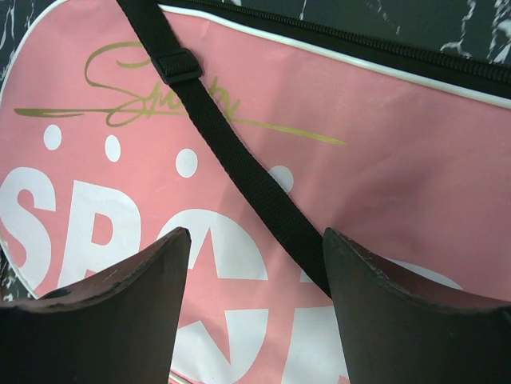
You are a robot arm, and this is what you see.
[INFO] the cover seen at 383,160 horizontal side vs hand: right
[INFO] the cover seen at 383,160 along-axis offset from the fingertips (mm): 23
